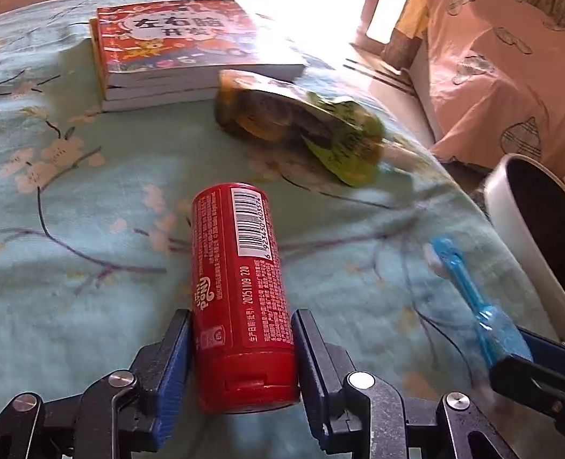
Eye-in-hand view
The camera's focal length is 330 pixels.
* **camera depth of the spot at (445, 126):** 1.107 m.
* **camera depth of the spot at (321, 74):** 0.299 m.
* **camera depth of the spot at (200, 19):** 0.270 m.
